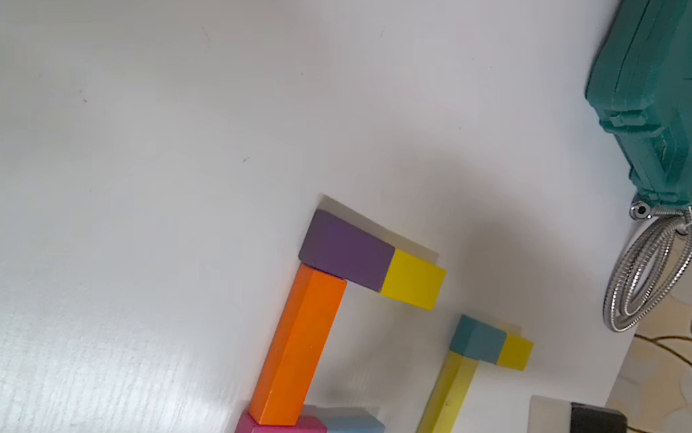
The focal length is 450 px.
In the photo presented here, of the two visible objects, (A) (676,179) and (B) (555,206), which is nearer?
(B) (555,206)

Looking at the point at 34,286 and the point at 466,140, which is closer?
the point at 34,286

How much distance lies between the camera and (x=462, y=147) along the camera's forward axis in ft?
1.081

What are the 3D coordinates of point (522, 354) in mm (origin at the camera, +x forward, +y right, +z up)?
(429, 170, -126)

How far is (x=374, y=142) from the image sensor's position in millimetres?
275

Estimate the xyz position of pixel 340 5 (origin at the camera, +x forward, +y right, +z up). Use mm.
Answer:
(243, -3, 99)

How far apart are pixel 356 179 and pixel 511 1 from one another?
16.8cm

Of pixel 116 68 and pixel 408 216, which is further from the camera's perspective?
pixel 408 216

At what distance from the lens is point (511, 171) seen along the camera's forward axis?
1.232 feet

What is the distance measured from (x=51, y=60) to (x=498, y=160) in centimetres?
29.7

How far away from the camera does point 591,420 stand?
233mm

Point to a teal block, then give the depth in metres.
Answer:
(477, 337), 0.370 metres

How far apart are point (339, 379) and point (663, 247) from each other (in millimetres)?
503

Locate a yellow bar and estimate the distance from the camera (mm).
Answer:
(447,403), 365 mm

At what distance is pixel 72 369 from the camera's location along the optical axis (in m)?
0.186

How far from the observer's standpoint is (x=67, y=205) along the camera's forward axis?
0.177 metres

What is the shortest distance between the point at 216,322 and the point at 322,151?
104 mm

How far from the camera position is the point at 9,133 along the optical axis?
0.162 metres

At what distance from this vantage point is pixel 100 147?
0.595 ft
